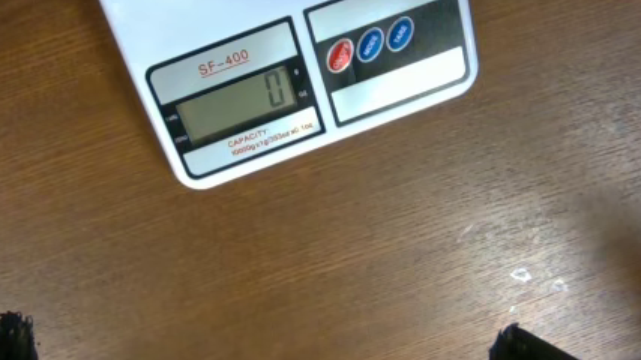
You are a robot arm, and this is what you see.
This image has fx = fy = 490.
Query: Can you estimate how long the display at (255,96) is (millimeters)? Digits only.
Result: 52
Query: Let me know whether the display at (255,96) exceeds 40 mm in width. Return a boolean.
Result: False
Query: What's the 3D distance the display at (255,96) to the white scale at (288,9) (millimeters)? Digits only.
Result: 40
